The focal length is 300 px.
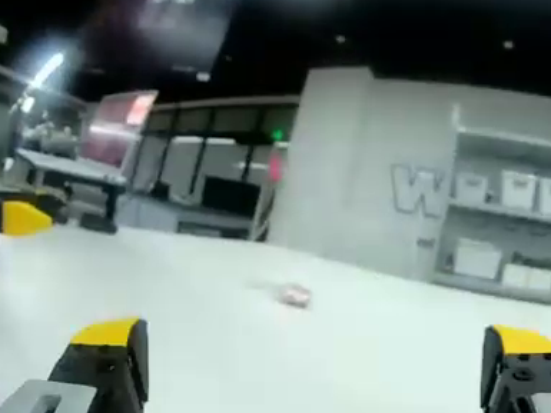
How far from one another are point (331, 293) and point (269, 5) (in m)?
3.179

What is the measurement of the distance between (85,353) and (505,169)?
340.7cm

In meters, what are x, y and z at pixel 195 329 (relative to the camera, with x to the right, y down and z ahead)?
(-0.092, 0.139, 0.316)

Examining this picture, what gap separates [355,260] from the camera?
3.209 m

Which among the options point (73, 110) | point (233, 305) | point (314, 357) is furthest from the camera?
point (73, 110)

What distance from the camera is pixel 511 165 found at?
7.938ft

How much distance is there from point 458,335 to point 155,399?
50.4 centimetres

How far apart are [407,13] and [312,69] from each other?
167.8 centimetres

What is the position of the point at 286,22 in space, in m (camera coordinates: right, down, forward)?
(0.088, -2.105, 3.018)

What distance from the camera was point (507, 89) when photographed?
2.592 metres

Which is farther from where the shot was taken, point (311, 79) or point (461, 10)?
point (311, 79)

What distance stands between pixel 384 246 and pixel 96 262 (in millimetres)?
3064

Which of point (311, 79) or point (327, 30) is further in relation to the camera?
point (311, 79)

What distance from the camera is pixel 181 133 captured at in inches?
196.52

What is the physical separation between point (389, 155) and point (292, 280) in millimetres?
2917

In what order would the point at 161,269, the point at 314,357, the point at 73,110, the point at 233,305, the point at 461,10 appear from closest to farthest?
the point at 314,357 < the point at 233,305 < the point at 161,269 < the point at 461,10 < the point at 73,110

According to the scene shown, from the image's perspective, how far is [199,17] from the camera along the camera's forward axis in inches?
28.79

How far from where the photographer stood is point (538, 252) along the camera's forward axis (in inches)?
88.02

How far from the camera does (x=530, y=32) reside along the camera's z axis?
1.688m

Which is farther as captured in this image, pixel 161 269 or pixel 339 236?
pixel 339 236

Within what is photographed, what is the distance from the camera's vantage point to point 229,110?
4717 mm

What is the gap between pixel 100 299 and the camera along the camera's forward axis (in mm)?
303

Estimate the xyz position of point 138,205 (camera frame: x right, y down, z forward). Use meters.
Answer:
(-1.175, 0.001, 2.410)
